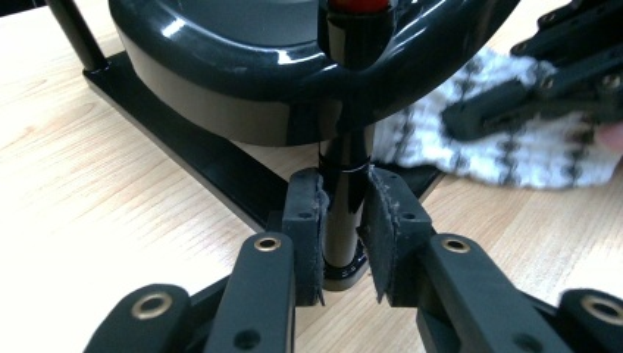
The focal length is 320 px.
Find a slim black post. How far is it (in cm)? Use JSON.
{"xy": [91, 55], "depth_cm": 23.7}
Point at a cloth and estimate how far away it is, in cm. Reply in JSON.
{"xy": [544, 156], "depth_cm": 18.0}
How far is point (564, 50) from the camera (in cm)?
15.8
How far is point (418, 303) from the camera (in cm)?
7.6
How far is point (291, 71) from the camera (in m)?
0.07
